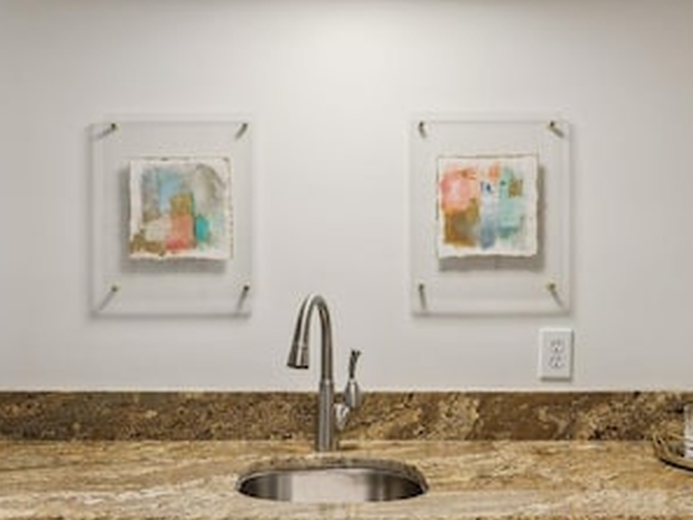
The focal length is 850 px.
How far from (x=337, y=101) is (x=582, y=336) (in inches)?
33.6

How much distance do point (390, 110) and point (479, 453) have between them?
867mm

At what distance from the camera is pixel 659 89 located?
2.19 meters

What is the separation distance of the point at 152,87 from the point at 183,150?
6.9 inches

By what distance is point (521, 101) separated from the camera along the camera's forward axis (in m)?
2.17

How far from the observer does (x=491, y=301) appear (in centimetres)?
216

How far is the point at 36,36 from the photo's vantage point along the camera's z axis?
6.95 ft

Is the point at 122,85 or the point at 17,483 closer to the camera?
the point at 17,483

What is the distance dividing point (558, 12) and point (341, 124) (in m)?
0.61

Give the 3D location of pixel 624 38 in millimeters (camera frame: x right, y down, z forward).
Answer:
(691, -552, 2189)

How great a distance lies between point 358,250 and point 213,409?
536 mm

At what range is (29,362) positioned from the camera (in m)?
2.11

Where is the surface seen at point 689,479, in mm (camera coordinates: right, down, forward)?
(706, 454, 1786)

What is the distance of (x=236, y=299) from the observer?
2.13 metres

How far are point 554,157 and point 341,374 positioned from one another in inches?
29.9

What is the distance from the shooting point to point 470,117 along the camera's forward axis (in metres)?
2.16

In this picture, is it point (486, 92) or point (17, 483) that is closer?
point (17, 483)

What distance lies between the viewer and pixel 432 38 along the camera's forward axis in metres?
2.16

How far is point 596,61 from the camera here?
7.17 feet

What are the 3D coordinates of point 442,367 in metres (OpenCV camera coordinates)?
(0.24, 0.27, 2.16)

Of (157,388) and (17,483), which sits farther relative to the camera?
(157,388)
